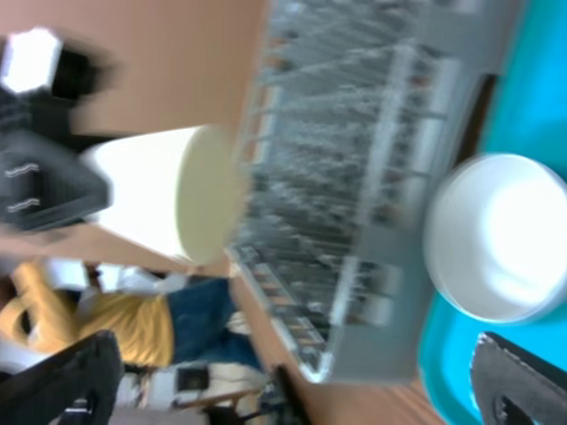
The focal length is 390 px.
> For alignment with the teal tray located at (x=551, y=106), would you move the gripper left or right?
right
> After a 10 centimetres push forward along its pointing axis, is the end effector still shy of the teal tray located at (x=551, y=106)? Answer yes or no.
Yes.
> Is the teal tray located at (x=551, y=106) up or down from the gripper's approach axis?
Up.
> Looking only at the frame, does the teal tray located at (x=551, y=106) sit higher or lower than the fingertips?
Higher.
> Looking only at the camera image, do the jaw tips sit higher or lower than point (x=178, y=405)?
Higher.
